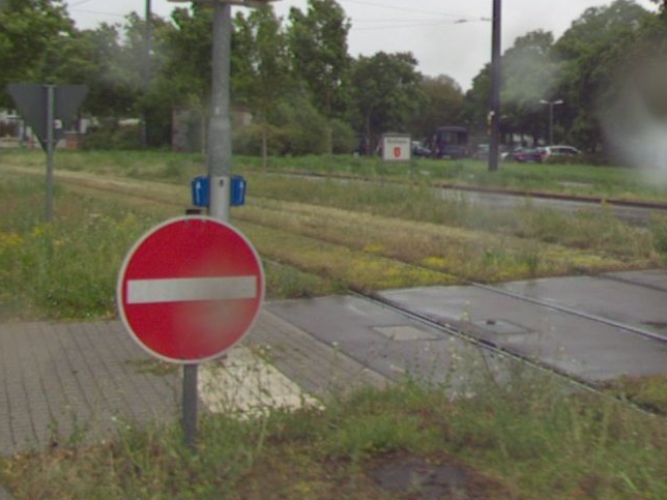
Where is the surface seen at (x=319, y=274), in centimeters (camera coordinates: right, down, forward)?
(-14, 27, 1235)

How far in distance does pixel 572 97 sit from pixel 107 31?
118 ft

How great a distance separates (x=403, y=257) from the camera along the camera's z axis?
1391 centimetres

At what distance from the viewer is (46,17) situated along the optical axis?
24.5 m

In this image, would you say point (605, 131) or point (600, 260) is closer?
point (600, 260)

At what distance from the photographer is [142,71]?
270ft

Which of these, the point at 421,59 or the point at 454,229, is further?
the point at 421,59

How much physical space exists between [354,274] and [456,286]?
4.76ft

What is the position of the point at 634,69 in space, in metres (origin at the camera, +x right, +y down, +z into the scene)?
(16.29, -9.39, 53.79)

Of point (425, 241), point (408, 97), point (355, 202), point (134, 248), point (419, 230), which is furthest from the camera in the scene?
point (408, 97)

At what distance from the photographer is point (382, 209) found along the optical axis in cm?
2361

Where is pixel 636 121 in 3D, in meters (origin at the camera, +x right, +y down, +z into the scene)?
(16.82, -6.83, 55.59)

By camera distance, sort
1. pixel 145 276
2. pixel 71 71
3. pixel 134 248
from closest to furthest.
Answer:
pixel 145 276, pixel 134 248, pixel 71 71

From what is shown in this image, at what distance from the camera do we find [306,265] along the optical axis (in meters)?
13.1

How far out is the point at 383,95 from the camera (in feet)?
257

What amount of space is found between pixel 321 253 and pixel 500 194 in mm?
18687

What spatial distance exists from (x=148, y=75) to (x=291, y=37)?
41.2 m

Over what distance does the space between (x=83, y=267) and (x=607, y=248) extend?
25.6 feet

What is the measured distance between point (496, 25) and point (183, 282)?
113 feet

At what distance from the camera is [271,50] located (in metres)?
34.8

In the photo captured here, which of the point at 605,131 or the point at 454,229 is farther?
the point at 605,131

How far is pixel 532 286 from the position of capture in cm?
1176

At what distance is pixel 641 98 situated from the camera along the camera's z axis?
53525 millimetres
